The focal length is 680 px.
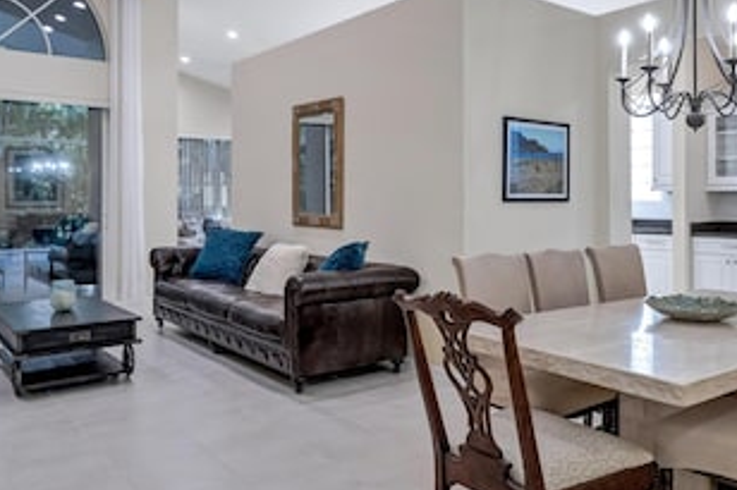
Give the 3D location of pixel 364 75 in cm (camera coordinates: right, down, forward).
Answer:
(-2, -133, 527)

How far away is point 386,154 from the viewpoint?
16.8ft

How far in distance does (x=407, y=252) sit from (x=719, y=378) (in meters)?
3.21

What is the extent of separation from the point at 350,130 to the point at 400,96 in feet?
2.18

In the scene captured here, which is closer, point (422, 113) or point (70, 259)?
point (422, 113)

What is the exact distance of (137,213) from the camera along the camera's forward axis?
7896mm

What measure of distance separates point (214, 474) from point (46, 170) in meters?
5.81

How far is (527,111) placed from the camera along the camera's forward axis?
15.8 feet

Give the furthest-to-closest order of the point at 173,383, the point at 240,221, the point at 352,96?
the point at 240,221 → the point at 352,96 → the point at 173,383

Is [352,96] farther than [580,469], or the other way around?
[352,96]

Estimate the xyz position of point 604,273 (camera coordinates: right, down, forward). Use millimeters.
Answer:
(1182, 138, 3369)

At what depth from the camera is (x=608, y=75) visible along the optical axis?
5282mm

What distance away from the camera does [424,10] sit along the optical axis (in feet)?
15.3

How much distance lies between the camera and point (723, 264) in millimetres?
5516

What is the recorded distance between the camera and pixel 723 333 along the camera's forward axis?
7.69 feet

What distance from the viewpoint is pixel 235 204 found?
23.6 ft

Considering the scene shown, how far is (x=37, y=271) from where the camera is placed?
7.75 m

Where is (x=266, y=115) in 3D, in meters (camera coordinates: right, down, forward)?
(-0.97, -1.26, 6.58)

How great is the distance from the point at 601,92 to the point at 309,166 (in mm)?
2515

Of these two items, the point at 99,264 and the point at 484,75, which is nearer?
the point at 484,75

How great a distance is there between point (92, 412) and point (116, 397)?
0.86 ft

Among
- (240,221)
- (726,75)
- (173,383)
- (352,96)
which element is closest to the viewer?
(726,75)

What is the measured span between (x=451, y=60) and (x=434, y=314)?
2956mm
